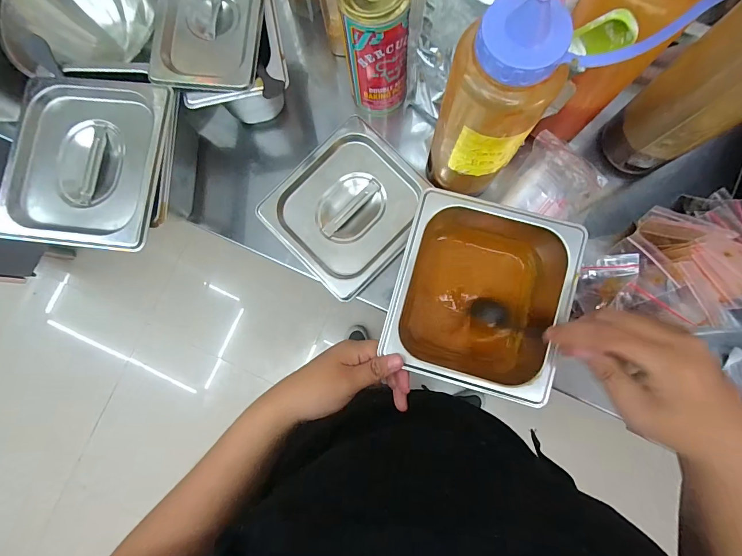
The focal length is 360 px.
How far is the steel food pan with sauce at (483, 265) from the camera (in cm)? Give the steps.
Edge pixels: (510, 207), (464, 387)
Physical span: about 19.6 cm
Span in the image = sqrt((510 - 464)^2 + (387 - 207)^2) = 186 px
Distance from the camera = focal length * physical span / span in the image = 360 * 19.6 / 186 = 37.9 cm
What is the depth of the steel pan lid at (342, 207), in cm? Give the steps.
Edge pixels: (401, 156), (298, 260)
Physical span: about 17.5 cm
Span in the image = sqrt((401 - 298)^2 + (260 - 156)^2) = 146 px
Distance from the camera = focal length * physical span / span in the image = 360 * 17.5 / 146 = 43.2 cm
